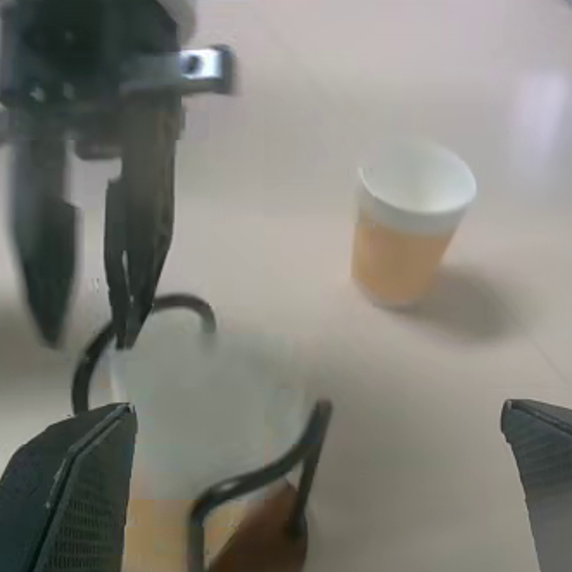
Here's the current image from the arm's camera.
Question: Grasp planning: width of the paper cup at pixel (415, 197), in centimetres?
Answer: 6.0 centimetres

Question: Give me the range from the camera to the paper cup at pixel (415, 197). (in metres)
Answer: 0.415 metres

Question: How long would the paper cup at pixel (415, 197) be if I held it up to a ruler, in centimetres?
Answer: 9.9 centimetres

